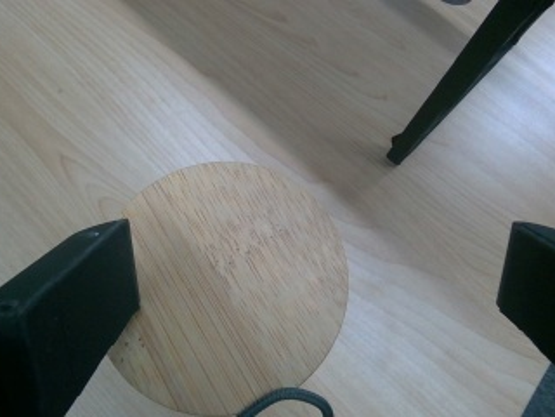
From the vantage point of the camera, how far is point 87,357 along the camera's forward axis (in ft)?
0.239

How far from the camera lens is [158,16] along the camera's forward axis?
1.110 ft

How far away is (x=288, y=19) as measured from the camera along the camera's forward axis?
1.149ft

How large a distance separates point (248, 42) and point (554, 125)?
287 mm

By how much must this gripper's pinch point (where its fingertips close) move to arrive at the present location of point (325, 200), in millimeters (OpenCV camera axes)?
(26, -15, 180)

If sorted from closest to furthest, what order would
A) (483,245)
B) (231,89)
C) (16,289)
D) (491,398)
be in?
(16,289) < (491,398) < (483,245) < (231,89)

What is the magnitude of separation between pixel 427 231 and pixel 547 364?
124 millimetres

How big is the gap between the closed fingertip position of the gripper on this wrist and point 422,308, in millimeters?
197

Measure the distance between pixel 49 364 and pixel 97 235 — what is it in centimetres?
2.7

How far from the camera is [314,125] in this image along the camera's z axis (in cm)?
31.3

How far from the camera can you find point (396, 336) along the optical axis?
0.264 m

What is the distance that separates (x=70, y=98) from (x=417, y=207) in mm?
290

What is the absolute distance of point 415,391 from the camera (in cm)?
25.2

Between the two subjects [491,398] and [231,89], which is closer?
[491,398]

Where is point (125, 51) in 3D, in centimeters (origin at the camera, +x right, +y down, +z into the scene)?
(-12.9, -13.4, 32.3)

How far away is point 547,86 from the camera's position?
0.351m

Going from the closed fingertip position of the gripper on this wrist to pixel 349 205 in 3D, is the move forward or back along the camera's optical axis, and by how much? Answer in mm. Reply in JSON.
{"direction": "forward", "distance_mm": 182}

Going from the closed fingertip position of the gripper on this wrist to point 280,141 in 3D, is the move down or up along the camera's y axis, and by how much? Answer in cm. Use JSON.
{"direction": "up", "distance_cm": 6.3}

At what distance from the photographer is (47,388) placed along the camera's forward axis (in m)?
0.061

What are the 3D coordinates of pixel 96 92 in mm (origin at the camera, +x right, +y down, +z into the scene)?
(-146, -93, 306)

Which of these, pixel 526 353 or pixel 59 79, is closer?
pixel 526 353

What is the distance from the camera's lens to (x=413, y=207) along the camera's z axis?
0.299 meters

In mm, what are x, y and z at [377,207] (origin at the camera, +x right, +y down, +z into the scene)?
(79, -1, 296)

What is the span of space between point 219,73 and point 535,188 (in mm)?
285

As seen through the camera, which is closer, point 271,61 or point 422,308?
point 422,308

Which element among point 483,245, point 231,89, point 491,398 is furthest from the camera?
point 231,89

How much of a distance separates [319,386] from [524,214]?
0.215m
